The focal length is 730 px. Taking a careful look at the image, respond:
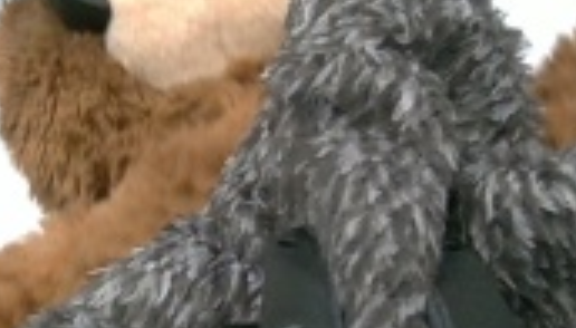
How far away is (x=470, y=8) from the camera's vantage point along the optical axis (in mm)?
116

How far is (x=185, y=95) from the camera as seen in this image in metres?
0.170

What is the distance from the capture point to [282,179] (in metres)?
0.106

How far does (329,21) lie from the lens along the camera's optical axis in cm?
11.3

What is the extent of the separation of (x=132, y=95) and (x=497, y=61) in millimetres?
90

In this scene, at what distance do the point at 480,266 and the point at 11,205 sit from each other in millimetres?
219

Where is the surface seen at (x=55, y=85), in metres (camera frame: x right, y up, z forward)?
(-0.058, 0.019, 0.183)

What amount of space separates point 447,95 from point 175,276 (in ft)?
0.158

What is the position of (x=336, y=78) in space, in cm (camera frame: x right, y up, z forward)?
(0.7, 1.1, 10.1)

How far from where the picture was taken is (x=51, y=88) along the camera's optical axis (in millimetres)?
184

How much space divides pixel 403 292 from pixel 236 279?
0.093 feet

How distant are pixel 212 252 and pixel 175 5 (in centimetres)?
8.0

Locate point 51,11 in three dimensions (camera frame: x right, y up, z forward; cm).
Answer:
(-5.9, 3.8, 18.7)

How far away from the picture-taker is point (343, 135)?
9.9 centimetres

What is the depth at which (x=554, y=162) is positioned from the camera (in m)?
0.103

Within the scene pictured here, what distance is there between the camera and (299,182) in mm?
102

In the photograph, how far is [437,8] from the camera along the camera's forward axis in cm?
11.3

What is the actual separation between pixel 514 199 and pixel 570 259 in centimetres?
1.1
